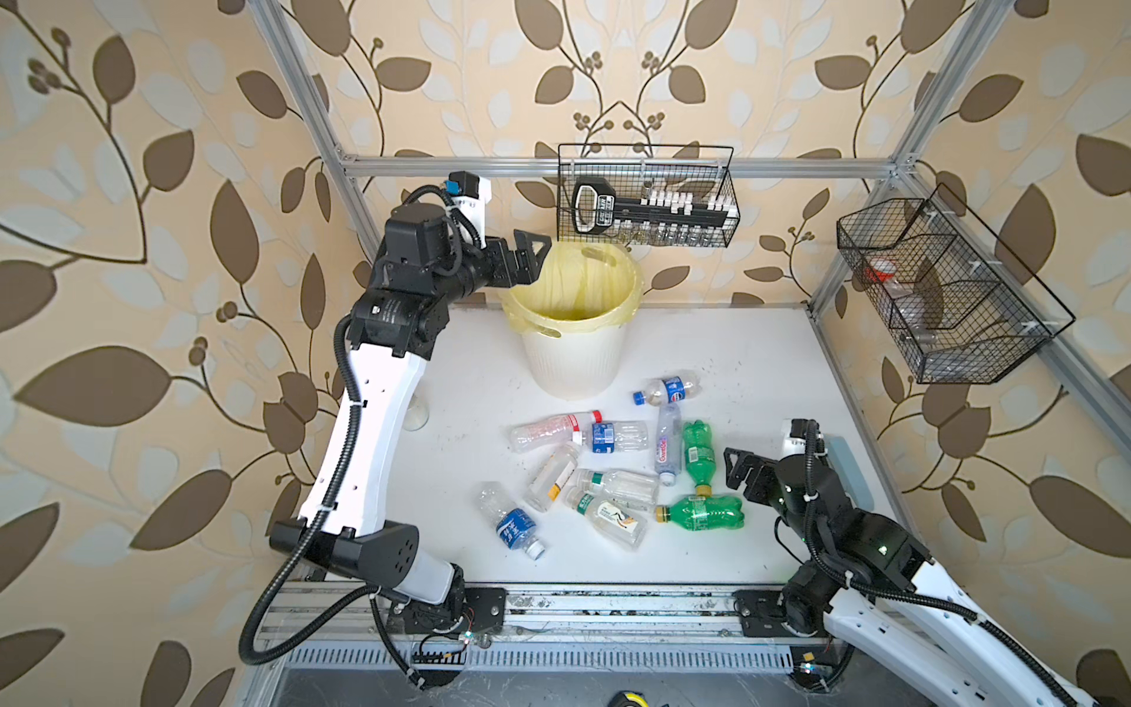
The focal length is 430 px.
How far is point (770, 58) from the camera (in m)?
0.787
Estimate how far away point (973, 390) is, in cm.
77.8
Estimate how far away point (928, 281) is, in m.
0.818
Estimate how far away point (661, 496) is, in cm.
87.9
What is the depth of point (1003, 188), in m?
0.713
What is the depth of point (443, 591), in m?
0.635
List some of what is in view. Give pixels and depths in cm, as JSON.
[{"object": "clear bottle green neck band", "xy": [634, 491], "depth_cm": 87.7}, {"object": "white ribbed trash bin", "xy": [587, 364], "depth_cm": 92.4}, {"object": "red cap item in basket", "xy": [882, 269], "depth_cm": 81.7}, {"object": "black white tool in basket", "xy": [598, 209], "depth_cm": 85.3}]
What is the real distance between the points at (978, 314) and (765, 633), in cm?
63.3
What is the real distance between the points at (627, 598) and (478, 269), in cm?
62.4
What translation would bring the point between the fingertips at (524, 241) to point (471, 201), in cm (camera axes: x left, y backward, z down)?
5.4, 10.0, -2.6
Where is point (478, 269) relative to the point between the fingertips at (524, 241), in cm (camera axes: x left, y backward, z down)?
4.4, 10.2, 6.0
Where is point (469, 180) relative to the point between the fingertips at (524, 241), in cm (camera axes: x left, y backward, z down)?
5.2, 11.7, -4.6
